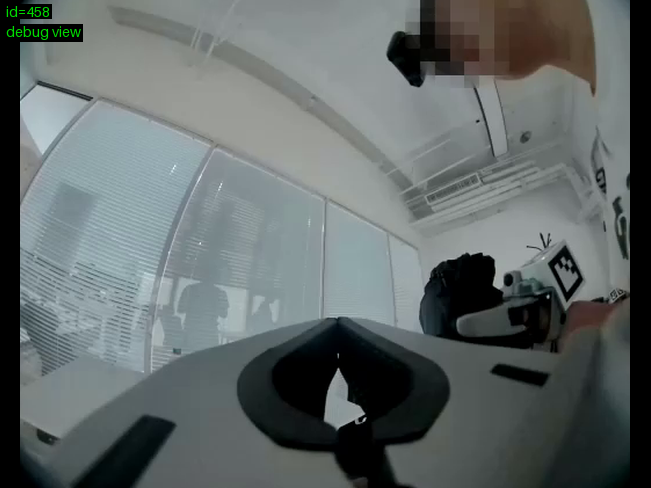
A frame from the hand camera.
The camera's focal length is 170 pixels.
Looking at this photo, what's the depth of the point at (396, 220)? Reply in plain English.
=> 10.1 feet from the camera.
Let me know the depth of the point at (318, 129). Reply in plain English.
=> The depth is 7.6 feet.
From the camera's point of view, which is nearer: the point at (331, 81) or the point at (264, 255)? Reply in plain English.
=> The point at (264, 255), by the look of it.
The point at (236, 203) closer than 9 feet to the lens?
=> Yes
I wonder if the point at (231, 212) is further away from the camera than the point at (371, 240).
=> No
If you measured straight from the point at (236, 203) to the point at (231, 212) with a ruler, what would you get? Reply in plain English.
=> Close to 0.3 feet.
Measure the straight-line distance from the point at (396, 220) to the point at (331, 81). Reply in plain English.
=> Just about 8.2 feet.
